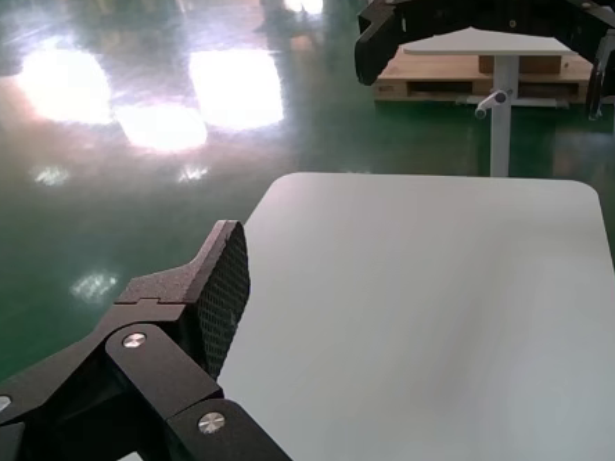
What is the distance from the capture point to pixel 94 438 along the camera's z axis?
107 mm

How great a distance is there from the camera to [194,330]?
0.415 feet

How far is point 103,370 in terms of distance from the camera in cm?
11.3

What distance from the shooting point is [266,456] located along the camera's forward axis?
0.084m

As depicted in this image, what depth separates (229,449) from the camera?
0.282 feet

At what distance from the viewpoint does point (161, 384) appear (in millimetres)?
100
